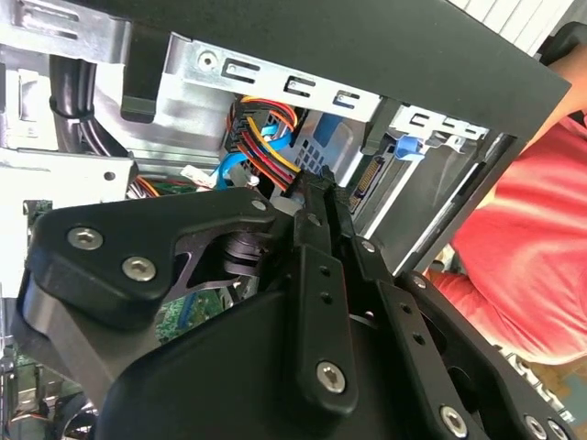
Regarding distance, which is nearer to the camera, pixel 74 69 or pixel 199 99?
pixel 74 69

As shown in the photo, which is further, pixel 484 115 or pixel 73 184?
pixel 484 115

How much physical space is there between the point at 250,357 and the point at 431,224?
0.203 meters

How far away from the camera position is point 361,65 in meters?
0.123

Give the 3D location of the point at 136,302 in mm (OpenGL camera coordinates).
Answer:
(-28, -15, -65)

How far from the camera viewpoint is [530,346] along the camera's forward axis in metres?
0.679

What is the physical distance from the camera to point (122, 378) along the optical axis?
5.6cm

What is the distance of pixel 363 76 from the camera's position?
4.99 inches

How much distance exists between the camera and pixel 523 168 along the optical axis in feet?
2.157

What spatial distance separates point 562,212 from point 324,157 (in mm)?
602

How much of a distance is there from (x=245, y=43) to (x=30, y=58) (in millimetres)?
132

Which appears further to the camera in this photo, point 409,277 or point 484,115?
point 484,115

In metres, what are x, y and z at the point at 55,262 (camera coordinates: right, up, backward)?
(-0.041, -0.008, -0.063)

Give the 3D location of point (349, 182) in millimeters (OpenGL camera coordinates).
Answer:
(33, 20, -205)

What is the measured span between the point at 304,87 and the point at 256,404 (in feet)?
0.317

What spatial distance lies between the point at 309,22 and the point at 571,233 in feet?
2.286

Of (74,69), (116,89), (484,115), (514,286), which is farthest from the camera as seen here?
(514,286)

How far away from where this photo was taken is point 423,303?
10.9 centimetres

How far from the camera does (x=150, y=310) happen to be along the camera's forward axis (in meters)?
0.068

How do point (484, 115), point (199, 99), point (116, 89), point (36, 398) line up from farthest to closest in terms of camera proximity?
point (36, 398), point (199, 99), point (116, 89), point (484, 115)

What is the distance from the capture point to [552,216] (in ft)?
2.058

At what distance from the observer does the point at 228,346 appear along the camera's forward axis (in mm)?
68

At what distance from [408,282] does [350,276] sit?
0.019m
